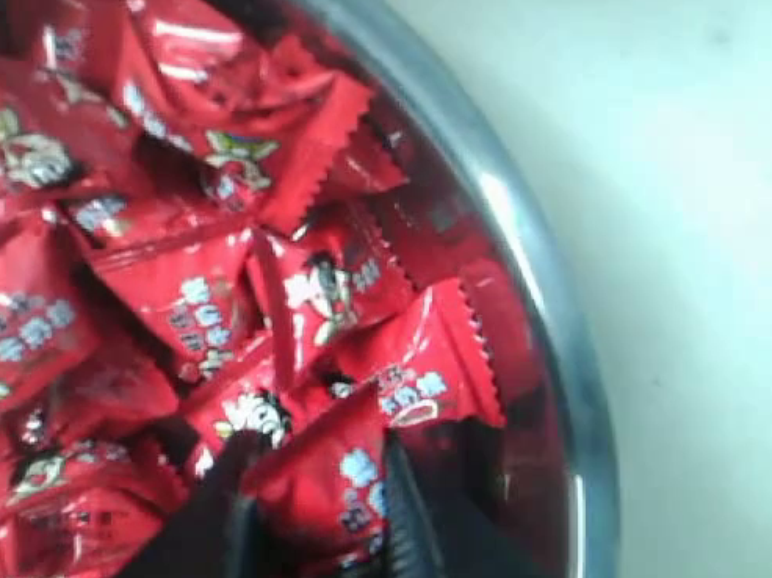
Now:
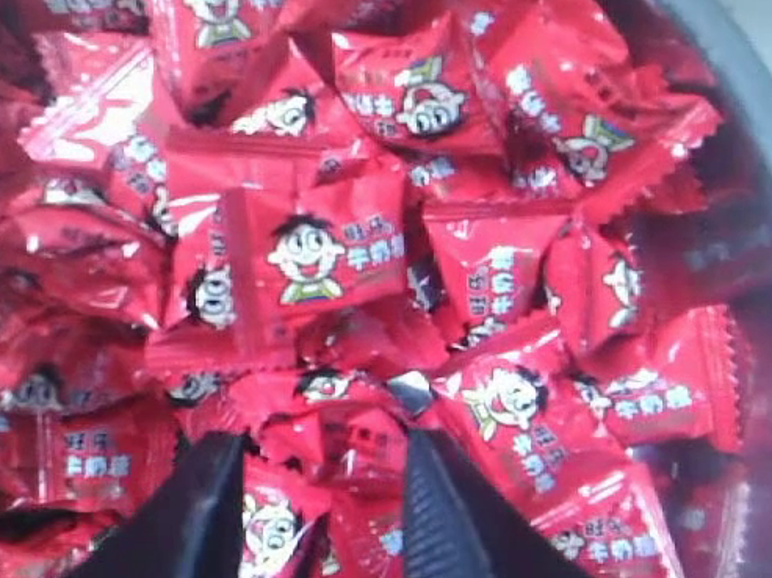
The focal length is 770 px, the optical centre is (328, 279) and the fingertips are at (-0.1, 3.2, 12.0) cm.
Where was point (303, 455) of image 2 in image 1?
[4, 564]
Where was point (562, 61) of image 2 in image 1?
[166, 70]
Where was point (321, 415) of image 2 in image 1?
[18, 518]
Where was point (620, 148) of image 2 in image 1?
[265, 153]
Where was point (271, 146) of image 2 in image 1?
out of view
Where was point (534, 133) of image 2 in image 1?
[182, 149]
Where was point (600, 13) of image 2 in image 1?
[194, 0]
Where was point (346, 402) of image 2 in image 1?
[54, 490]
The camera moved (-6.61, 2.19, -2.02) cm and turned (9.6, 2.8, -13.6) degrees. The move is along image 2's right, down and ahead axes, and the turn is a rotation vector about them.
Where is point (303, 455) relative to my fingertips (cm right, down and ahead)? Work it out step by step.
Same point in image 1: (4, 564)
Lens distortion: small
Corrected for the turn = (4, 564) rotated by (-9.6, -2.8, 13.6) degrees = (-147, 629)
Shift in x = -147 - 303 = -450 px
Pixels from centre = -147 - 328 = -475 px
Depth = (focal length * move right - pixels from centre * move ahead) / shift = (770 * (-6.61) - (-475) * (-2.02)) / (-450) = (-5089.7 - 959.5) / (-450) = -6049.2 / (-450) = 13.4 cm
Right of the camera = (x - centre x) * depth / focal length = (303 - 328) * 13.4 / 770 = -0.4 cm
Down from the camera = (y - centre y) * depth / focal length = (455 - 279) * 13.4 / 770 = 3.1 cm
From the fingertips = (right, down, depth) - fingertips = (-0.4, 3.1, 13.4) - (-0.1, 3.2, 12.0) = (-0.3, -0.1, 1.4) cm
Between the fingers? maybe
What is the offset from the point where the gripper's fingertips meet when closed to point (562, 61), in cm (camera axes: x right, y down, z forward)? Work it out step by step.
Same point in image 1: (166, 70)
Lens distortion: small
Corrected for the turn = (166, 70) rotated by (-9.6, -2.8, 13.6) degrees = (170, 166)
Shift in x = 170 - 562 = -392 px
Pixels from centre = 170 - 328 = -158 px
Depth = (focal length * move right - pixels from centre * move ahead) / shift = (770 * (-6.61) - (-158) * (-2.02)) / (-392) = (-5089.7 - 319.16) / (-392) = -5408.86 / (-392) = 13.8 cm
Right of the camera = (x - centre x) * depth / focal length = (562 - 328) * 13.8 / 770 = 4.2 cm
Down from the camera = (y - centre y) * depth / focal length = (61 - 279) * 13.8 / 770 = -3.9 cm
From the fingertips = (right, down, depth) - fingertips = (4.2, -3.9, 13.8) - (-0.1, 3.2, 12.0) = (4.3, -7.1, 1.8) cm
Between the fingers? no
